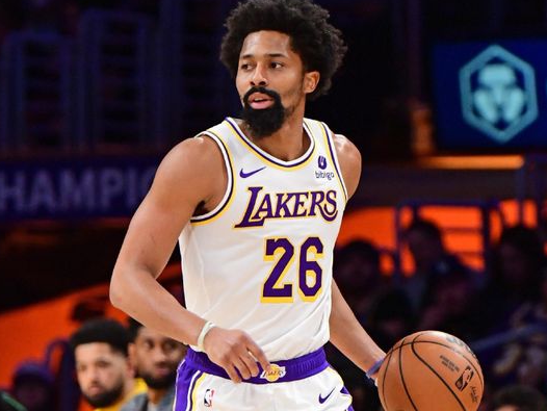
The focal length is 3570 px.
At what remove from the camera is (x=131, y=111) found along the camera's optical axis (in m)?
26.3

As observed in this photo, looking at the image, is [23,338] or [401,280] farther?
[23,338]

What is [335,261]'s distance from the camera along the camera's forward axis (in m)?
22.0

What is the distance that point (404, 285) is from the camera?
72.5 feet

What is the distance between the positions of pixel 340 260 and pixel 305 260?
458 inches

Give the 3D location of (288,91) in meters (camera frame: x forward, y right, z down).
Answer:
(10.30, 0.04, -0.33)

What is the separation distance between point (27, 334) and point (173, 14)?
15.0 ft

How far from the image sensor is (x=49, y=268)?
2741cm

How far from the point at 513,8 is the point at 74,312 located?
3949 mm

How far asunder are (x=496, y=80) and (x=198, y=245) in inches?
522

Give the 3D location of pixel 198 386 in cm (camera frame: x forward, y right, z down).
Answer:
(1011, -21, 51)

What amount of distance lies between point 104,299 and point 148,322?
1725cm

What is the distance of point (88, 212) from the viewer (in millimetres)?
24135

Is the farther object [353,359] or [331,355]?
[331,355]

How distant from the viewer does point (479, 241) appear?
26615 millimetres

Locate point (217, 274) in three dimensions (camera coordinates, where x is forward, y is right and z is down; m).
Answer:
(10.07, -0.16, 0.19)

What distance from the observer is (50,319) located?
28189mm

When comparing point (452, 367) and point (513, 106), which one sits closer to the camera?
point (452, 367)

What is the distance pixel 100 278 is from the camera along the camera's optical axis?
27.3 metres

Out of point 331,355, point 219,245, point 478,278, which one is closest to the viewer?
point 219,245

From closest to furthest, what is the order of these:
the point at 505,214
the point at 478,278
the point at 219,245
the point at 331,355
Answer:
the point at 219,245, the point at 331,355, the point at 478,278, the point at 505,214

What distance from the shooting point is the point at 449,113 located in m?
23.7

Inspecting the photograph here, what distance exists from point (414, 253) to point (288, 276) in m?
11.8
